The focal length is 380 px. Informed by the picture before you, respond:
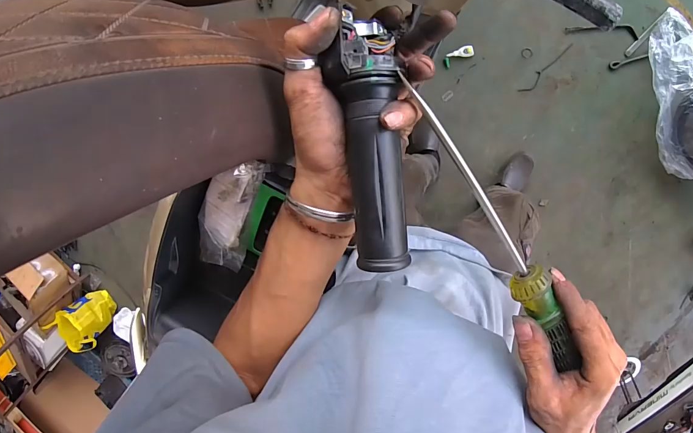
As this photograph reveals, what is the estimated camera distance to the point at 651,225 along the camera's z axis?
110.8 cm

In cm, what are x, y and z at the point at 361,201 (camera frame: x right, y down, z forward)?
(0.9, -0.9, 22.6)

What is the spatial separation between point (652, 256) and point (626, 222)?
0.25 meters

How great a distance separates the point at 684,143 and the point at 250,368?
4.639ft

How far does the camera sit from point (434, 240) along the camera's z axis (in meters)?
0.47

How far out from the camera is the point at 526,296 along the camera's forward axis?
0.715 ft

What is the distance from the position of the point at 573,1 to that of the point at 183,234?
817 mm

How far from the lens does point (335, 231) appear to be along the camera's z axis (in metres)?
0.27

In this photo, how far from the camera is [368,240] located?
0.745 feet

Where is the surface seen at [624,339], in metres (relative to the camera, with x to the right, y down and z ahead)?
(1.286, 0.555, 1.324)

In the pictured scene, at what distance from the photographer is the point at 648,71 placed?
2.893 feet

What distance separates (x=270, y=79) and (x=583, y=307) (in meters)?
0.25

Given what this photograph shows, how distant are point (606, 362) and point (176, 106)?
0.959 ft

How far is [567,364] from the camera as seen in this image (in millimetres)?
221

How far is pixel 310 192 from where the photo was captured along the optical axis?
250 millimetres

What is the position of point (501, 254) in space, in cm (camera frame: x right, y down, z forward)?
(25.3, 6.0, 57.6)

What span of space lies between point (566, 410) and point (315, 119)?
0.850ft

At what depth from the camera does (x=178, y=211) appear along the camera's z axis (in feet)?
2.52
